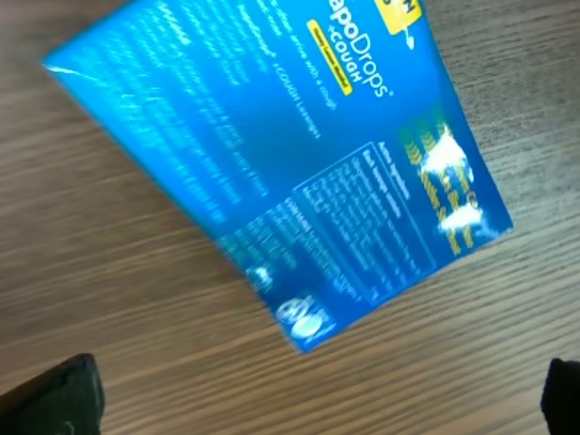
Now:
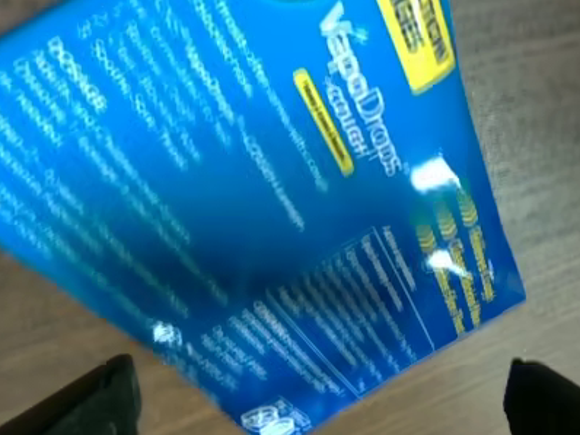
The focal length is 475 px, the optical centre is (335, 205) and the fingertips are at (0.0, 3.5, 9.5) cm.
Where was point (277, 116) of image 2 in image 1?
[298, 52]
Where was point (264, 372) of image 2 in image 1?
[295, 264]
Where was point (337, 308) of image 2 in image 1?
[348, 210]
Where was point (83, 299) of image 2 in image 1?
[168, 189]
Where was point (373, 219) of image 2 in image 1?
[370, 134]
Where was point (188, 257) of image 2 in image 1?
[241, 156]
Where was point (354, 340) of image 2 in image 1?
[365, 245]
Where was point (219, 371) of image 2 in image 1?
[261, 258]
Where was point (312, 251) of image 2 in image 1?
[326, 157]
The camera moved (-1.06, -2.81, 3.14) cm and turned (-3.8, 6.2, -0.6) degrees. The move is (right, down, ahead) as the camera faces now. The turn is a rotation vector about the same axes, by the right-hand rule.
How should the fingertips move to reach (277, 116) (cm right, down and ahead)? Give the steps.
In image 1: (298, 52)
Lens distortion: small
Without the rotation = (298, 52) rotated by (3.8, -6.2, 0.6) degrees = (246, 13)
Disparity in y = 13 - 116 = -103 px
Pixels from centre = 13 - 205 = -192 px
Depth = (focal length · move down - pixels from centre · move ahead) / disparity = (475 · (-2.81) - (-192) · 3.14) / (-103) = (-1334.75 - (-602.88)) / (-103) = -731.87 / (-103) = 7.1 cm
Right of the camera = (x - centre x) · depth / focal length = (277 - 335) · 7.1 / 475 = -0.9 cm
Down from the camera = (y - centre y) · depth / focal length = (116 - 205) · 7.1 / 475 = -1.3 cm
Offset = (right, down, depth) - fingertips = (-0.9, -1.3, 7.1) - (0.0, 3.5, 9.5) = (-0.9, -4.8, -2.4) cm
Would closing now pinch that exact spot? no
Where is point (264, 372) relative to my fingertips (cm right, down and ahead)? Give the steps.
In image 1: (295, 264)
Lens distortion: small
Without the rotation = (295, 264) rotated by (3.8, -6.2, 0.6) degrees = (242, 232)
Disparity in y = 232 - 372 = -140 px
Pixels from centre = 232 - 205 = 27 px
Depth = (focal length · move down - pixels from centre · move ahead) / disparity = (475 · (-2.81) - 27 · 3.14) / (-140) = (-1334.75 - 84.78) / (-140) = -1419.53 / (-140) = 10.1 cm
Right of the camera = (x - centre x) · depth / focal length = (264 - 335) · 10.1 / 475 = -1.5 cm
Down from the camera = (y - centre y) · depth / focal length = (372 - 205) · 10.1 / 475 = 3.6 cm
Offset = (right, down, depth) - fingertips = (-1.5, 3.6, 10.1) - (0.0, 3.5, 9.5) = (-1.5, 0.1, 0.6) cm
Would closing now pinch that exact spot? maybe
